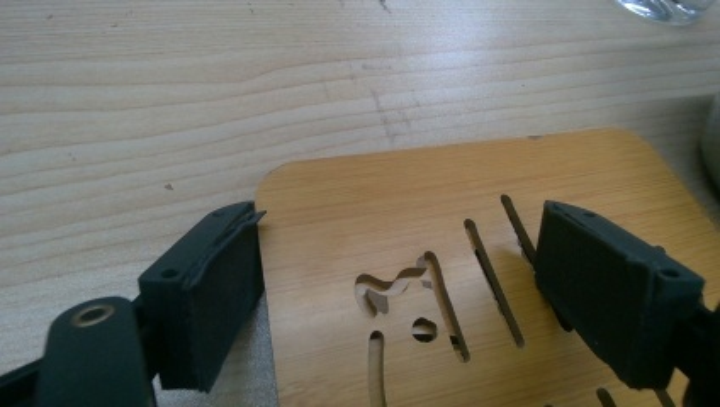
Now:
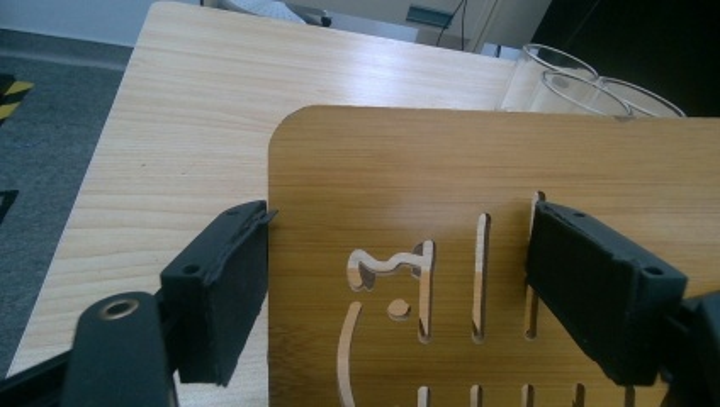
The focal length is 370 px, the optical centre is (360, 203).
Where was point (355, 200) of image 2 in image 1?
moved
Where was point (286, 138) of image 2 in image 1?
moved
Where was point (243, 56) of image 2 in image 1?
out of view
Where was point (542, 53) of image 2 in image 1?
out of view
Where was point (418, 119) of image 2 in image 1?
moved
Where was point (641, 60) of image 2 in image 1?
out of view
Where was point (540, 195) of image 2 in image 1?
moved
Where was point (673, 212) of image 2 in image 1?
out of view
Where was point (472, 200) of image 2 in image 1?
moved
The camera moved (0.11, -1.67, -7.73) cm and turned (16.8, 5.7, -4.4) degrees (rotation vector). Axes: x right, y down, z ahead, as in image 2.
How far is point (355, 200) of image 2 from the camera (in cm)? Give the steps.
In image 1: it moved, so can't triangulate
Depth ≈ 9.0 cm
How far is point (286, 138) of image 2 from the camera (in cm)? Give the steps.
In image 1: it moved, so can't triangulate
Depth ≈ 9.1 cm
